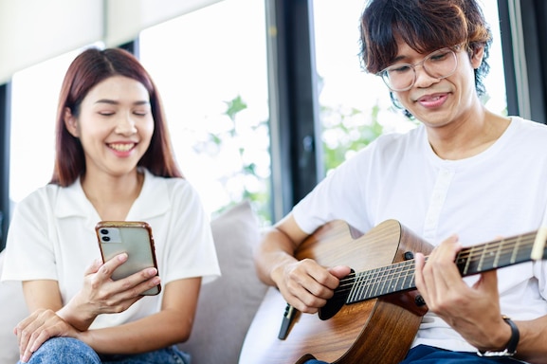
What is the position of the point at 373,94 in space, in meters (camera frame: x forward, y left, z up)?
(2.69, -0.39, 0.35)

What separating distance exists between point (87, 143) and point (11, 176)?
238 cm

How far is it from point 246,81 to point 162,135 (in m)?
1.25

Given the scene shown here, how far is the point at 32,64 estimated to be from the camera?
390cm

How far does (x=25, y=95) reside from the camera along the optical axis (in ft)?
13.4

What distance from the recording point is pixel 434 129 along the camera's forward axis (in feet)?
5.03

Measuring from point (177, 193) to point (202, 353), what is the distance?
0.47 m

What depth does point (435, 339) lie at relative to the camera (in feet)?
4.51

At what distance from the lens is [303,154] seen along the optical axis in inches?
116

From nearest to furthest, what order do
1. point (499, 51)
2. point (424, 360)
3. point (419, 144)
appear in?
1. point (424, 360)
2. point (419, 144)
3. point (499, 51)

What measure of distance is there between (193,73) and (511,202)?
2351 millimetres

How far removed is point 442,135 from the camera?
5.00 feet

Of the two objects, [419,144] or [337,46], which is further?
[337,46]

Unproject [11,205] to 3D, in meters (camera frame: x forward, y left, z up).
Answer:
(4.03, 1.54, -0.14)

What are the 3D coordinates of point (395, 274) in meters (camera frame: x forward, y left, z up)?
(1.34, -0.24, -0.18)

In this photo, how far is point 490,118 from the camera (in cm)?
150

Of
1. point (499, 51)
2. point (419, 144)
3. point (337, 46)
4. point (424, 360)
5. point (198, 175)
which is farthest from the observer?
point (198, 175)

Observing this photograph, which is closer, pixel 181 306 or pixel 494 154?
pixel 494 154

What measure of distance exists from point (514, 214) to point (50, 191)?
128 cm

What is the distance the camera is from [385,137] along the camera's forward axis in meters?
1.74

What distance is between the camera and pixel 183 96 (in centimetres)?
350

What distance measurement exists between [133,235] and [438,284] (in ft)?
2.12

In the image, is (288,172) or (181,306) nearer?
(181,306)
